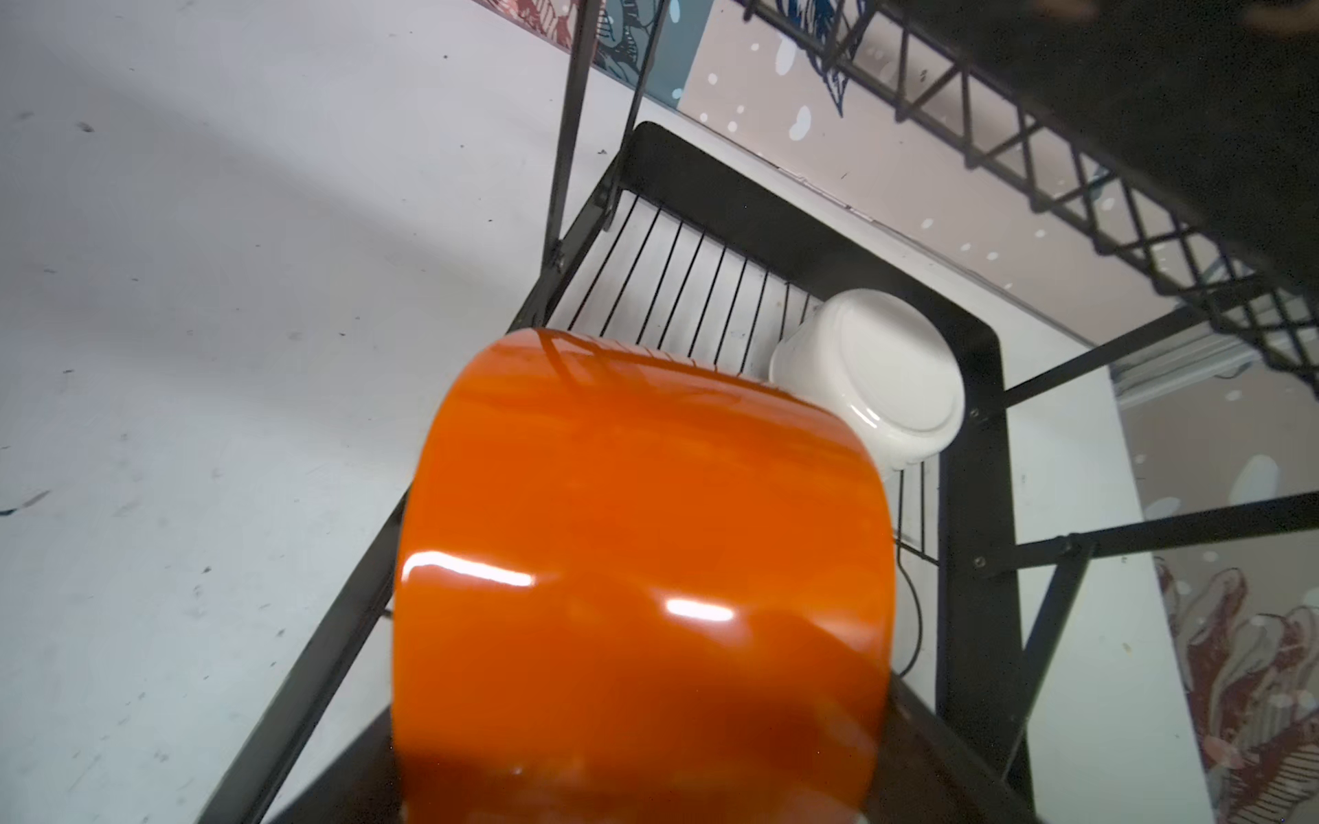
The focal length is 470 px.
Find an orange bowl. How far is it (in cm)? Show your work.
Pixel: (641, 570)
Endpoints: (396, 576), (894, 576)
Apparent span = 894 - 396 = 498 px
Actual span ≈ 7.7 cm
Depth = focal length × actual span / apparent span = 470 × 7.7 / 498 = 7.3 cm
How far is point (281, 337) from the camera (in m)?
0.24
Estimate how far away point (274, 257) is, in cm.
25.2
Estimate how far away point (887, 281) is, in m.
0.32
